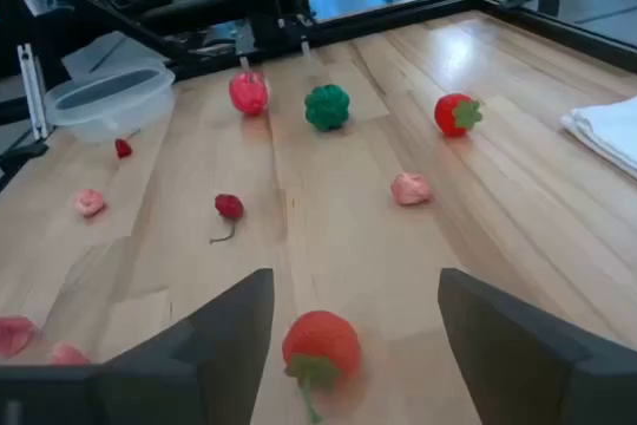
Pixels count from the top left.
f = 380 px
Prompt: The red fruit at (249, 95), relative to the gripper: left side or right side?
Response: left

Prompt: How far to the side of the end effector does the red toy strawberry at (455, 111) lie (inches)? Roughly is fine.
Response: 4 right

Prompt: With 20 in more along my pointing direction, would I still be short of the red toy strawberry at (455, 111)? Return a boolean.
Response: false

